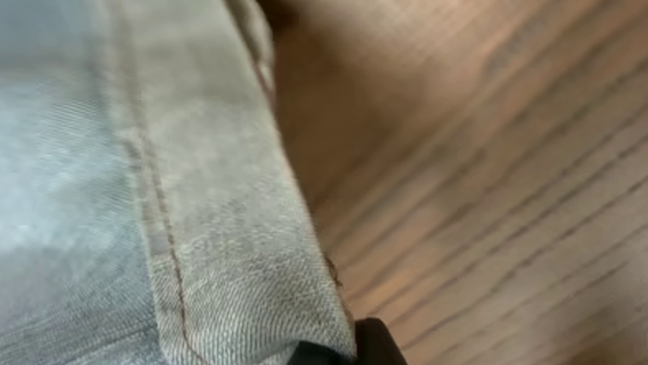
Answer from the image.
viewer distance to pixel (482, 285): 7.7 in
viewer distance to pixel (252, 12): 7.3 in
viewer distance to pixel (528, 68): 6.6 in
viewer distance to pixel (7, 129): 8.5 in
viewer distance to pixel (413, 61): 6.9 in
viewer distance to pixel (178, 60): 7.6 in
